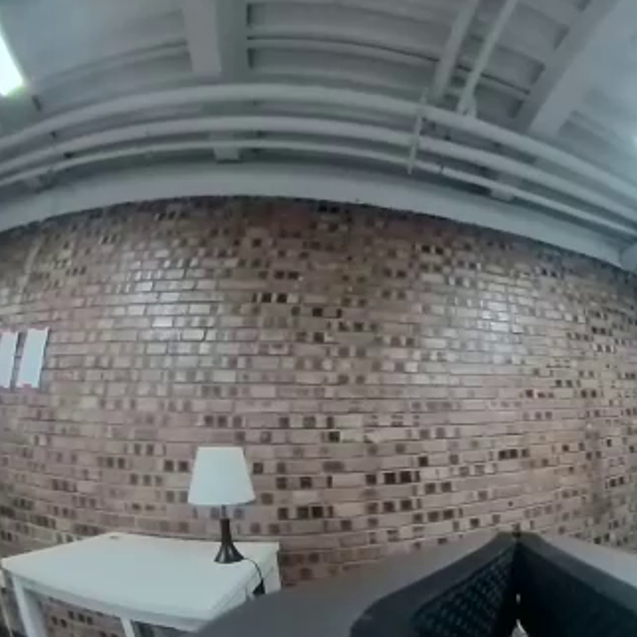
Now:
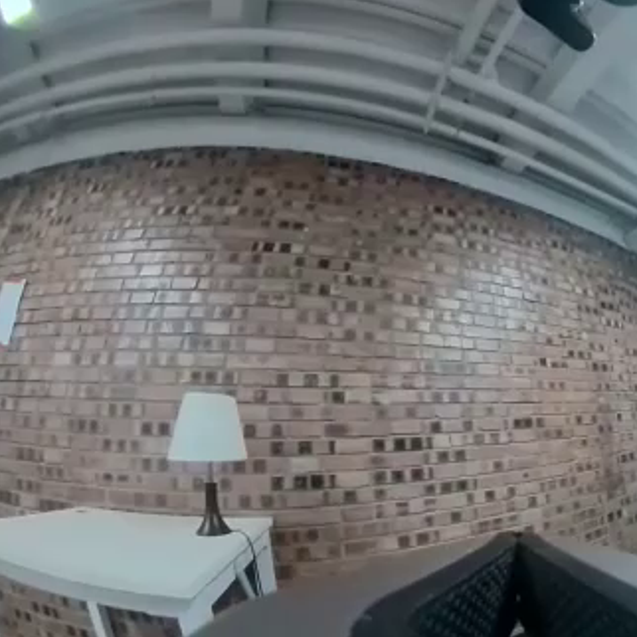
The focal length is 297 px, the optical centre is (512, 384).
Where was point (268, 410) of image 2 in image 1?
[273, 450]
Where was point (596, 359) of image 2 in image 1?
[585, 386]
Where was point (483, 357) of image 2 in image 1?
[469, 392]
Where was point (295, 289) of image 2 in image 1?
[292, 338]
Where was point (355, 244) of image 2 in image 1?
[346, 290]
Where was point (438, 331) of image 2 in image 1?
[425, 370]
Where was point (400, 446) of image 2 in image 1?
[390, 479]
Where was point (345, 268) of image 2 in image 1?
[337, 314]
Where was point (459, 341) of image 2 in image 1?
[446, 378]
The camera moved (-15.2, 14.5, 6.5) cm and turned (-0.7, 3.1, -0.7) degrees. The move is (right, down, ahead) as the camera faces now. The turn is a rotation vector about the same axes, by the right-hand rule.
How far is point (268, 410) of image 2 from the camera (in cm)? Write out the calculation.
Same point in image 1: (273, 450)
Lens distortion: too large to triangulate
Depth ≈ 85.6 cm
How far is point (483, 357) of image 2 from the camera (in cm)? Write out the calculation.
Same point in image 1: (469, 392)
Lens distortion: small
Without the rotation = (469, 392) rotated by (0.7, -3.1, 0.7) degrees = (452, 388)
Parallax in x = 452 - 483 = -31 px
Pixels from centre = 452 - 512 = -60 px
Depth = (focal length * move right - pixels from centre * move ahead) / parallax = (297 * (-15.2) - (-60) * 6.5) / (-31) = (-4514.4 - (-390)) / (-31) = -4124.4 / (-31) = 133.0 cm
